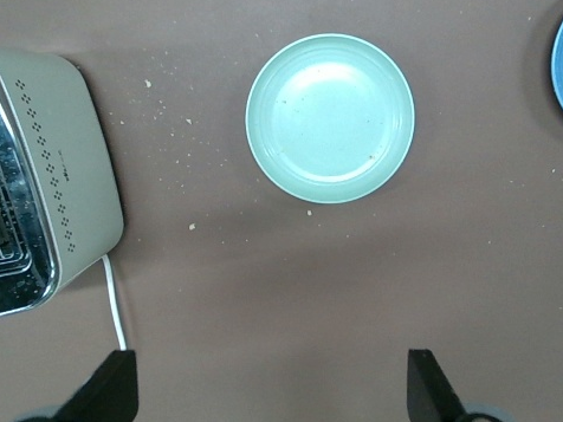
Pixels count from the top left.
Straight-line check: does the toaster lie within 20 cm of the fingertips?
no
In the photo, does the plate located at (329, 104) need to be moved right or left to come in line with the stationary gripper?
left
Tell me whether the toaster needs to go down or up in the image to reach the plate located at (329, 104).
up
